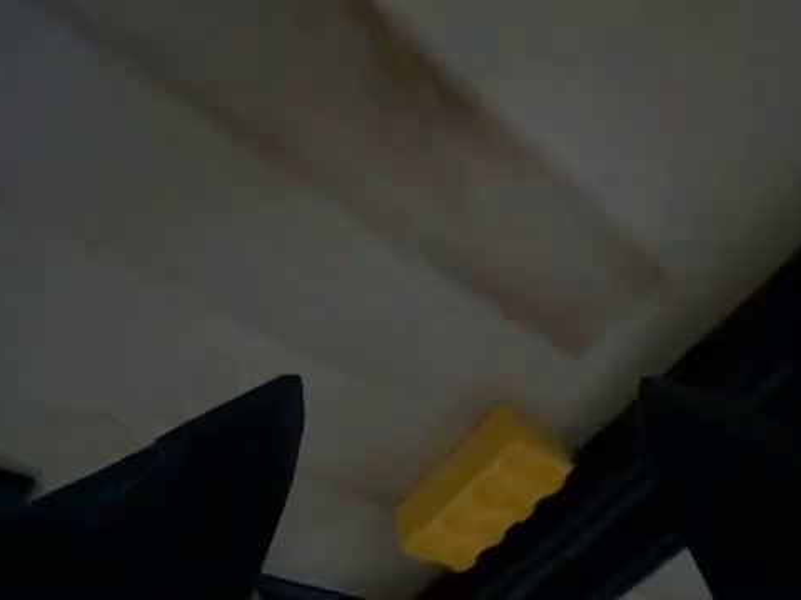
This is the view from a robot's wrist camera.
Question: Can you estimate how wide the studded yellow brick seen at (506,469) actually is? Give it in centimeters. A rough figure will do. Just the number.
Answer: 4

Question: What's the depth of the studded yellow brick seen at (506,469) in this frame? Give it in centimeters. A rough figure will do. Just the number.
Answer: 20

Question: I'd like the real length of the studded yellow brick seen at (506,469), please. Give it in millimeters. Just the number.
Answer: 71

